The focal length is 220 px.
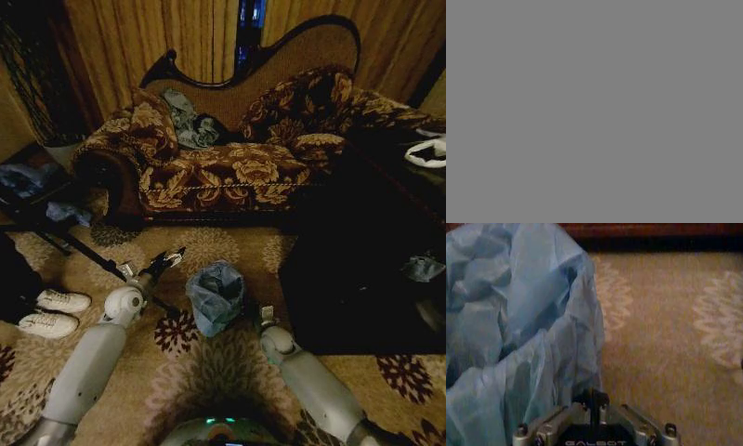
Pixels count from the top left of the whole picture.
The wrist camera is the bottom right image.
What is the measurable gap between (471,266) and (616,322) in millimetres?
376

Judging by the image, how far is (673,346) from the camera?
0.51 metres

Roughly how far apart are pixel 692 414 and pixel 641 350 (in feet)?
0.47

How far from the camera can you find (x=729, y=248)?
0.76 m

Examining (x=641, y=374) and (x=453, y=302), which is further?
(x=641, y=374)

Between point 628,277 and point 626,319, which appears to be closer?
point 626,319

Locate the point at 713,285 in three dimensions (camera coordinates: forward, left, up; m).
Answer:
(0.639, -0.330, 0.103)

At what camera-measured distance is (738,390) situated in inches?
16.88

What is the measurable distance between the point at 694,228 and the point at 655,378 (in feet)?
1.32

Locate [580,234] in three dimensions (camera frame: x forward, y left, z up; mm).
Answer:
(713, 46, 243)

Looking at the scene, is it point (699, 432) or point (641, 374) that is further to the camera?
point (641, 374)

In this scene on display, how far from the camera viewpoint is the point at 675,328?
54.2cm

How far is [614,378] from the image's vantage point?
18.13 inches

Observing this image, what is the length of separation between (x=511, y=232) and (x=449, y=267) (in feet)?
0.27

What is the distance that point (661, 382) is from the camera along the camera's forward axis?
448mm

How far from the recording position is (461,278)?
259 mm

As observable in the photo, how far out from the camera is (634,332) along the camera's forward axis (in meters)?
0.54

